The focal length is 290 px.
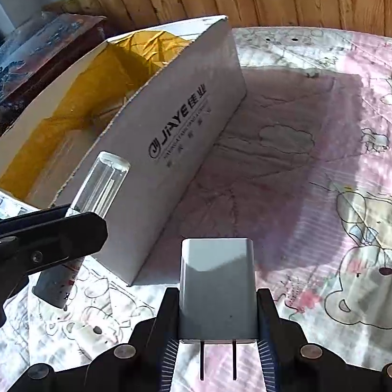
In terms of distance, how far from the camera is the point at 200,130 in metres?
0.306

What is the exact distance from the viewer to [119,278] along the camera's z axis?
9.62 inches

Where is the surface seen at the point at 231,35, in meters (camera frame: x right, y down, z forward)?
(0.040, -0.200, 0.321)

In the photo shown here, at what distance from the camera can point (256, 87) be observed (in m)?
0.398

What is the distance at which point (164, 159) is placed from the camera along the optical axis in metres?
0.264

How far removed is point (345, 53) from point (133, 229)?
1.387 feet

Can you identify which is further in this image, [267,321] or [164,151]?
[164,151]

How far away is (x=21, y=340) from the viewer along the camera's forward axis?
0.253m

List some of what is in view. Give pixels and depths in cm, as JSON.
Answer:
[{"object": "tube", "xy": [101, 183], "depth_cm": 14.5}, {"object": "pink quilt", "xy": [383, 207], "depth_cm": 22.2}, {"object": "white plug-in charger", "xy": [217, 279], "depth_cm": 10.8}, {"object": "box", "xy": [179, 136], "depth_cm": 27.6}]

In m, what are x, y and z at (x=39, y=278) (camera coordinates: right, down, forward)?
(-0.080, 0.040, 0.128)

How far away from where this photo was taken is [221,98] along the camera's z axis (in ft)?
1.079

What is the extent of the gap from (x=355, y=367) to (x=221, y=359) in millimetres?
147

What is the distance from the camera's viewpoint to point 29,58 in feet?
2.156

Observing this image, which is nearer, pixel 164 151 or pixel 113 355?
pixel 113 355

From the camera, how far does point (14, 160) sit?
1.088 ft

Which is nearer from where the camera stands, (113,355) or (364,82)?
(113,355)

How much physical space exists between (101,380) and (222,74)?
0.328 metres

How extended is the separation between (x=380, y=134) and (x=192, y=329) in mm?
298
